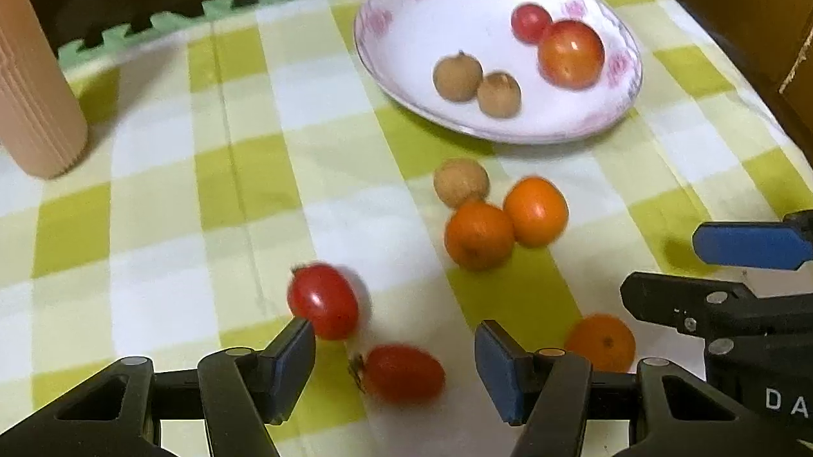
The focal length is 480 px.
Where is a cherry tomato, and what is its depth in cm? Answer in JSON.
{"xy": [403, 374], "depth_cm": 18.6}
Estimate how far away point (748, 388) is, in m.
0.096
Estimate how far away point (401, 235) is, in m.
0.245
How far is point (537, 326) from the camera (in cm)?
22.0
